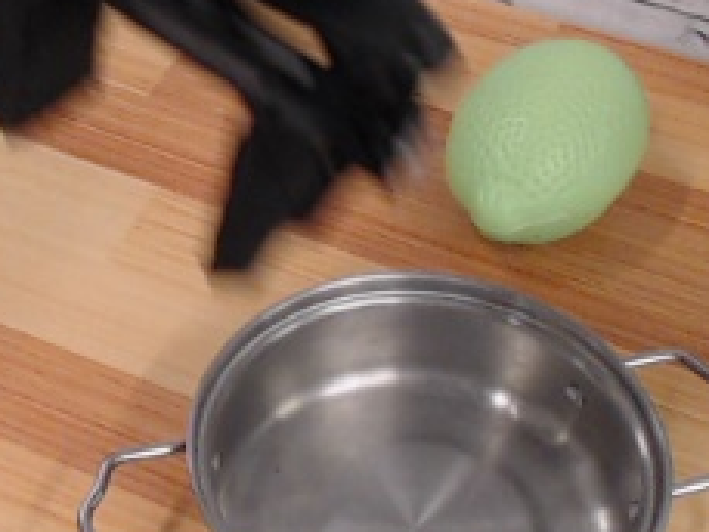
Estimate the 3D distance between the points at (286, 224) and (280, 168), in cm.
1.4
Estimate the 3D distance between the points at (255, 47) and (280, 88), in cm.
1.1
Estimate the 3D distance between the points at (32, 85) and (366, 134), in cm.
7.9
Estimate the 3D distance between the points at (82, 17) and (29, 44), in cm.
1.7
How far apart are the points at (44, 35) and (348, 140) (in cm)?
7.0
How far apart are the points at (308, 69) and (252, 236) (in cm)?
3.4
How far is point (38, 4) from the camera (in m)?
0.359
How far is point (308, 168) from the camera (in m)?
0.329
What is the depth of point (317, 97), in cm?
32.5
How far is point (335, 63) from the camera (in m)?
0.326
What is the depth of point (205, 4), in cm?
34.2
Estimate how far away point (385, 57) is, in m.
0.314
